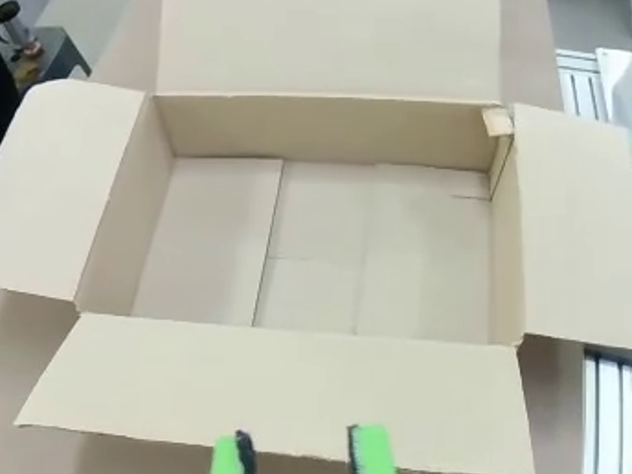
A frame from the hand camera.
(1) depth of the point at (451,381)
A rough figure will do.
Solution: approximately 45 cm
(2) What's the camera's distance to the point at (616,10)? A rough figure will do.
Solution: approximately 221 cm
(3) Guess how far the point at (616,438) is from the lens. A rough figure will do.
Solution: approximately 67 cm
(4) How far away from the viewer does the point at (443,419) sit? A rough figure will do.
Solution: approximately 41 cm
